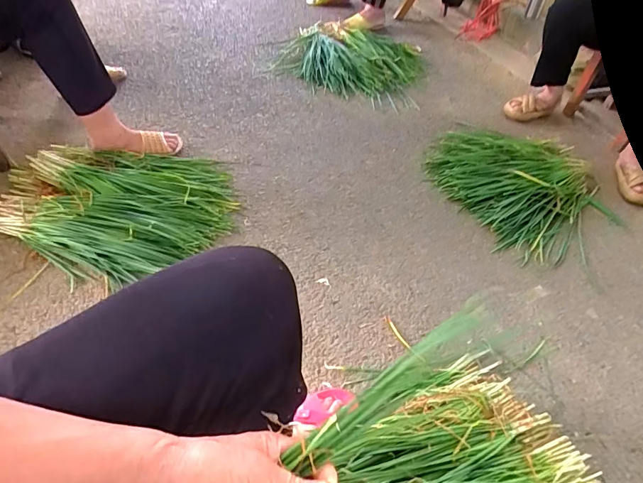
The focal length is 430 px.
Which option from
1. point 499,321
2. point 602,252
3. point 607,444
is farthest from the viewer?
point 602,252

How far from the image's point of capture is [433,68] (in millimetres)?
2155

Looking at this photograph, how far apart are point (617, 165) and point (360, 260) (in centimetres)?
99.3

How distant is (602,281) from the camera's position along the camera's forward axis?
3.779 ft

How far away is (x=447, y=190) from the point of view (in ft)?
4.55

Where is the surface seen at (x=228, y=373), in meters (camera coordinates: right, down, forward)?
(-0.075, 0.106, 0.344)

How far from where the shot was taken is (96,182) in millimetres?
1167

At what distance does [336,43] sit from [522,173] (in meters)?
1.42

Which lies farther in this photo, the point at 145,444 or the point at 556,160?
the point at 556,160

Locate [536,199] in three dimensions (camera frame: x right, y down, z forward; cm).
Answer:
(65.7, -12.9, 130.9)

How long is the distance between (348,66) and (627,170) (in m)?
1.34

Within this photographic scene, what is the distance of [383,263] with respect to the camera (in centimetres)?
114.0

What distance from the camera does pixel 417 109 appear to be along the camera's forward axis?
185.9 cm

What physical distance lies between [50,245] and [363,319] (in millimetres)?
758

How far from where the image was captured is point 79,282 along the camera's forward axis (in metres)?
0.99

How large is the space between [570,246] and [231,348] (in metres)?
1.19

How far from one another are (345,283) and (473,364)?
34.7 cm

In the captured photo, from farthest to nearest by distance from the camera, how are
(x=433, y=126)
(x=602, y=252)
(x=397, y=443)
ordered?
(x=433, y=126)
(x=602, y=252)
(x=397, y=443)

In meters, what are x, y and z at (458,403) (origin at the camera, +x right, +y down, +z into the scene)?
(0.239, 0.282, 0.751)

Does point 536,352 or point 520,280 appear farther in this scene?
point 520,280

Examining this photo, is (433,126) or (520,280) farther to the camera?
(433,126)

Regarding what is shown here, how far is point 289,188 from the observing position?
4.713 ft

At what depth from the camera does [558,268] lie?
1.17m
